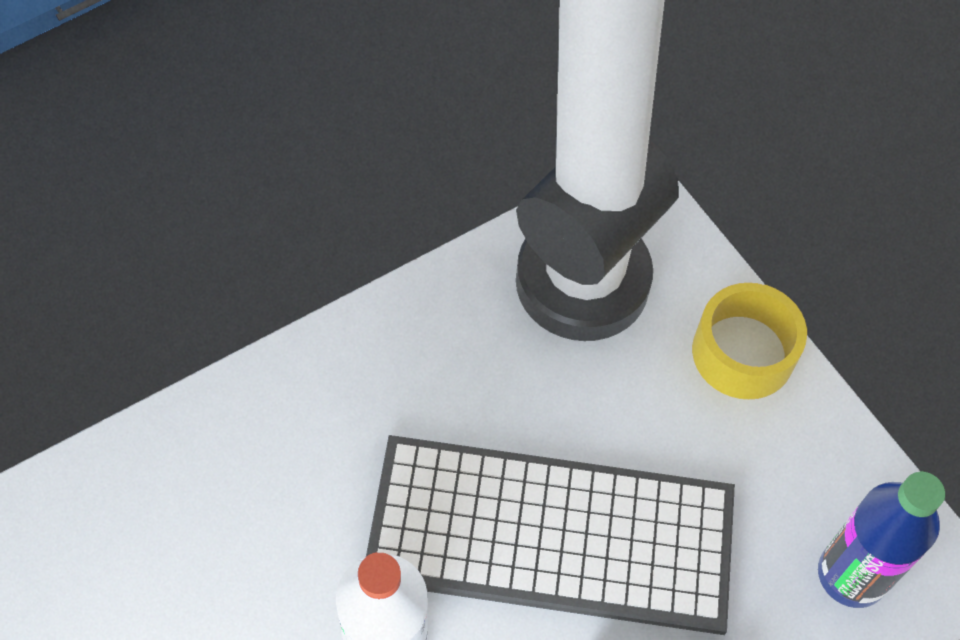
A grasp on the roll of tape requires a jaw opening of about 91 millimetres.
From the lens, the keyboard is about 1139 millimetres away.
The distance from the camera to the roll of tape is 1246 millimetres.
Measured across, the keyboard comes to 131 millimetres.
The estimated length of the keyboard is 299 millimetres.
